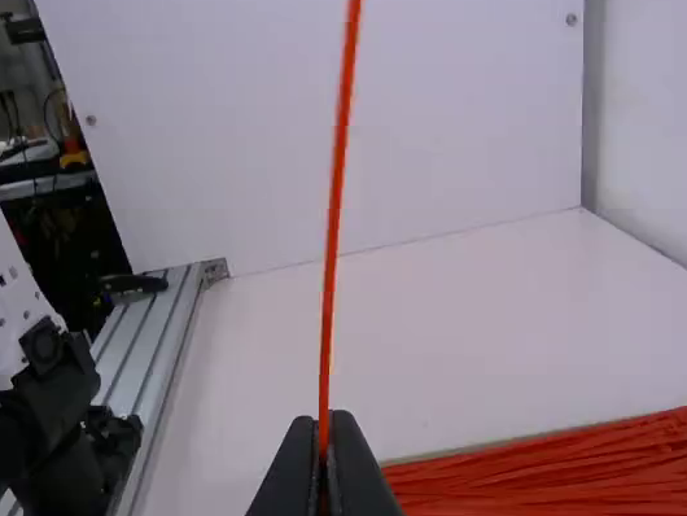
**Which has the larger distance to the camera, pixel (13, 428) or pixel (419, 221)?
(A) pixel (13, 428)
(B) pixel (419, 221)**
(B) pixel (419, 221)

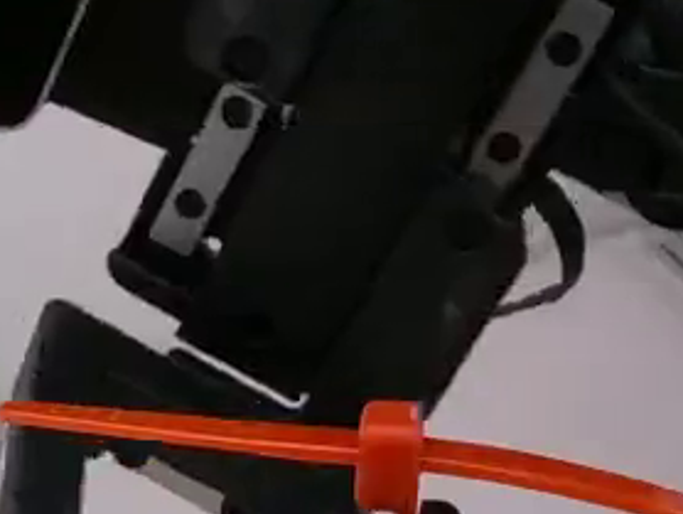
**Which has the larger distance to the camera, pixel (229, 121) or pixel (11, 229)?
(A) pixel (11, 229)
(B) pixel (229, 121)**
(A) pixel (11, 229)

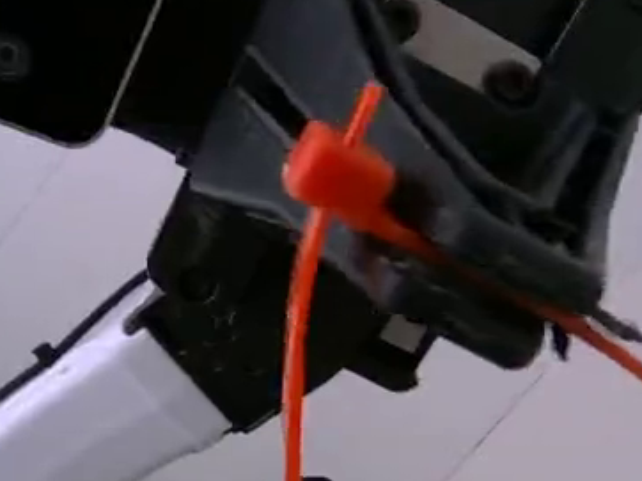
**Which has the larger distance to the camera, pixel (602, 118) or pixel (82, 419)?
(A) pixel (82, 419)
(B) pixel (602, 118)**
(A) pixel (82, 419)

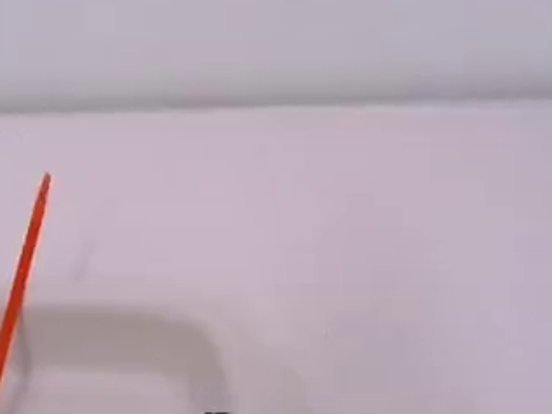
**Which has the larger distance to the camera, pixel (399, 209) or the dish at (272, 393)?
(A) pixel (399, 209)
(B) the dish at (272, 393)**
(A) pixel (399, 209)

